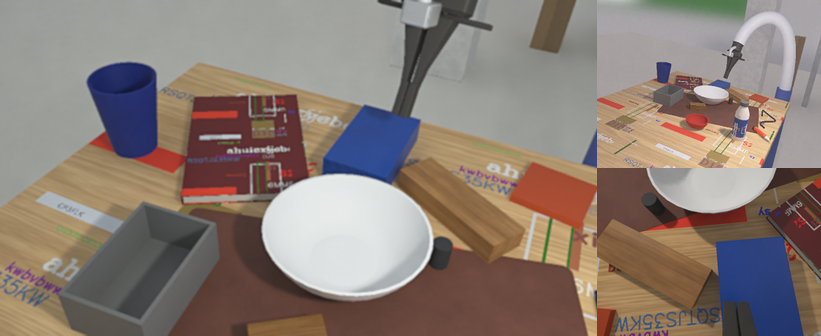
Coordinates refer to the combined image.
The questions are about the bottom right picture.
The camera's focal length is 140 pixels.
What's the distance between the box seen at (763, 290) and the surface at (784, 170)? Roughly 7.8 inches.
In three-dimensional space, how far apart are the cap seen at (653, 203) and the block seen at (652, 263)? About 3.1 inches.
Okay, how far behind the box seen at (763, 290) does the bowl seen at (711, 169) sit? Roughly 3.0 inches farther from the camera.
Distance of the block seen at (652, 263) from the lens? Roughly 7.1 inches from the viewpoint.
